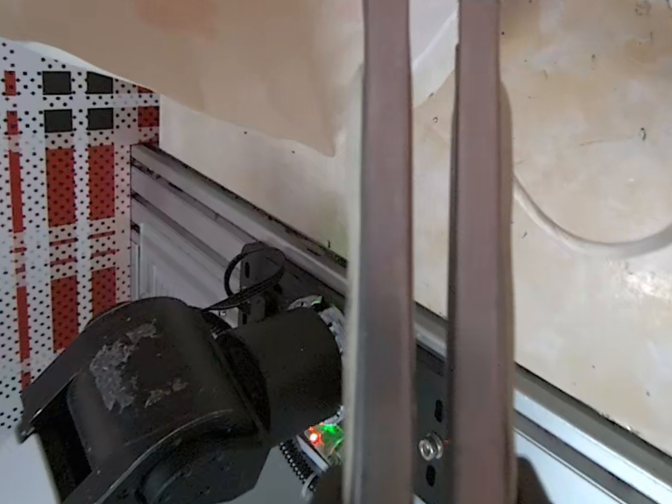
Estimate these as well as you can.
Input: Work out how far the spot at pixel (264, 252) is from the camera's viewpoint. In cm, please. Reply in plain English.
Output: The camera is 40.5 cm from the spot at pixel (264, 252).
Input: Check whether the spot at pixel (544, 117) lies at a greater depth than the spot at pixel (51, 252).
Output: no
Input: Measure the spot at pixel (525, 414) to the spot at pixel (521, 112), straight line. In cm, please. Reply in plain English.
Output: Somewhere around 12.7 cm.
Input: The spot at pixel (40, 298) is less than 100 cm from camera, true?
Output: yes
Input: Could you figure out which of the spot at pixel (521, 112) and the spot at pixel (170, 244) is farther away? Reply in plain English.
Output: The spot at pixel (170, 244) is further.
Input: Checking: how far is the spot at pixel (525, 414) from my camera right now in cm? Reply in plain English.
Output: The spot at pixel (525, 414) sits about 26.9 cm away.
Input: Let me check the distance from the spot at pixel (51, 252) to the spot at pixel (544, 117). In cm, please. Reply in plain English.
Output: It comes to 48.1 cm.
